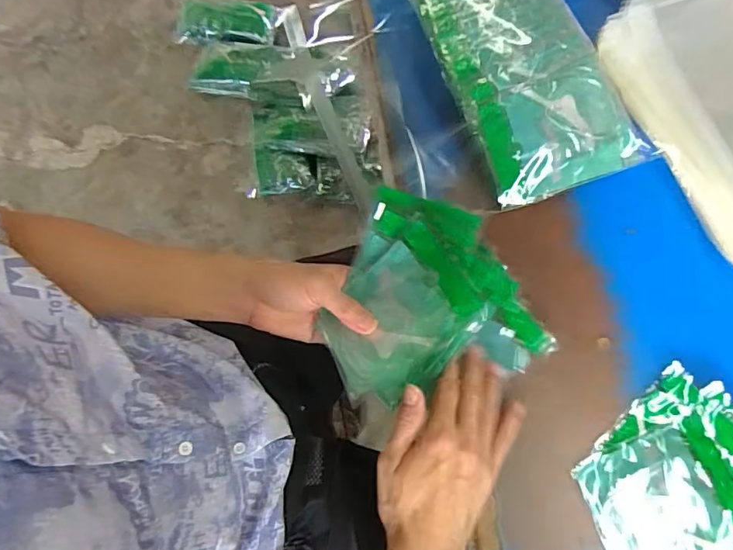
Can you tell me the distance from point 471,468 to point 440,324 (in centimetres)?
11.3

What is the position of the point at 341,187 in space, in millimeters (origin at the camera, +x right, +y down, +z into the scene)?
(-60, -229, 1275)

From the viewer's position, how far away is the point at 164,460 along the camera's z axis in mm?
389

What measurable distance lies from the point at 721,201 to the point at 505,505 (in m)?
0.36

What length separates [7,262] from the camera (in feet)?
0.98

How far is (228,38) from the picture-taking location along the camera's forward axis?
4.640 ft

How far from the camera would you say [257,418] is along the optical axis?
1.576 ft

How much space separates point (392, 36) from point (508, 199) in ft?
0.82

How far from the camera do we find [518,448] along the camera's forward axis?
15.61 inches

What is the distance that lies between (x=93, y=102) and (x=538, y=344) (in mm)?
1480

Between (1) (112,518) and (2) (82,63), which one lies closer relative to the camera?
(1) (112,518)

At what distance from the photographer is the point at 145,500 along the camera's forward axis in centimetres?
32.6

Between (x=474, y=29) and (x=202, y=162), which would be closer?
(x=474, y=29)

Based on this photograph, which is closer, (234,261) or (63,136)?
(234,261)

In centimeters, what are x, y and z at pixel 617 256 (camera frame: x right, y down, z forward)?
(25.9, -1.9, 46.9)

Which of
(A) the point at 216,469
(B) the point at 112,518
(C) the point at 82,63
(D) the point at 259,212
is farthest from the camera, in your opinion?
(C) the point at 82,63

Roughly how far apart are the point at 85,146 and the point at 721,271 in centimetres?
148.7

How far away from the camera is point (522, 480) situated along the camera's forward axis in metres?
0.39

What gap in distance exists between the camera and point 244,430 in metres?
0.49

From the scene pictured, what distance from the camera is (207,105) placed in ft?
4.60

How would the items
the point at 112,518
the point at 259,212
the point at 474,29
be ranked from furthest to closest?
the point at 259,212
the point at 474,29
the point at 112,518

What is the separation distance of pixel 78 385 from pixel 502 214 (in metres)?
0.37

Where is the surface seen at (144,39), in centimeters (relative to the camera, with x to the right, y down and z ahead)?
(-64.1, -68.6, 148.9)
